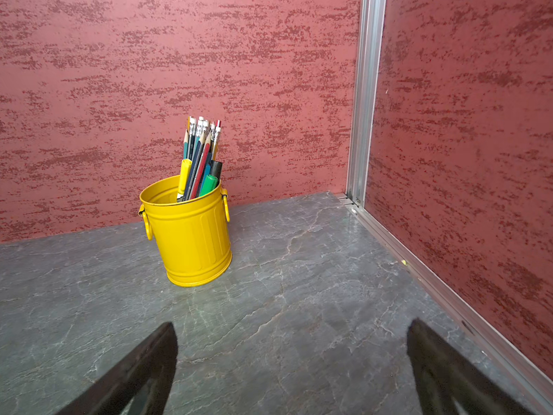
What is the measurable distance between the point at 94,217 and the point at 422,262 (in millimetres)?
616

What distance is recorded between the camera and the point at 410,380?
0.205m

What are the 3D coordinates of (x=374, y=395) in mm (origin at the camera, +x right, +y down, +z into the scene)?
(84, 149, 198)

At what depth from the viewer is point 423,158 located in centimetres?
36.2

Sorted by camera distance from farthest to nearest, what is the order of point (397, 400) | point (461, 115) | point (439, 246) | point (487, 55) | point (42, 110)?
1. point (42, 110)
2. point (439, 246)
3. point (461, 115)
4. point (487, 55)
5. point (397, 400)

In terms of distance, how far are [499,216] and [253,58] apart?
1.402ft

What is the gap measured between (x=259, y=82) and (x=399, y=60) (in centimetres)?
24.7

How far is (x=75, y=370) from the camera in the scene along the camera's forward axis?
0.790ft

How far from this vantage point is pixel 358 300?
11.05 inches

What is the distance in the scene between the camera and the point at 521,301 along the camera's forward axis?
0.252 m

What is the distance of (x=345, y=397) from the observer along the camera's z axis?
19.9 cm

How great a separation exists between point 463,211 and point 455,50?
0.194 m

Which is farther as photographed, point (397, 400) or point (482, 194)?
point (482, 194)

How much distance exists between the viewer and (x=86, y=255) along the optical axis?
39.7 cm

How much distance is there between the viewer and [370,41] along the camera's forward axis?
43.0 centimetres

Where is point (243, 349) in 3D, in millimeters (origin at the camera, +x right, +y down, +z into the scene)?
(-33, 134, 244)

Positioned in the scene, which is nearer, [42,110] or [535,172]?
[535,172]

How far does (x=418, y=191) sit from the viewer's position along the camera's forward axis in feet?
1.255

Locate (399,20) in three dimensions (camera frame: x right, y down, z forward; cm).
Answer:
(20.4, -28.9, 37.4)

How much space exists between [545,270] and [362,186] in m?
0.344

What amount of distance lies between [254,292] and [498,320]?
308mm

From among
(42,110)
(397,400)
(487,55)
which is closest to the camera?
(397,400)

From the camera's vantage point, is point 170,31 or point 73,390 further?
point 170,31
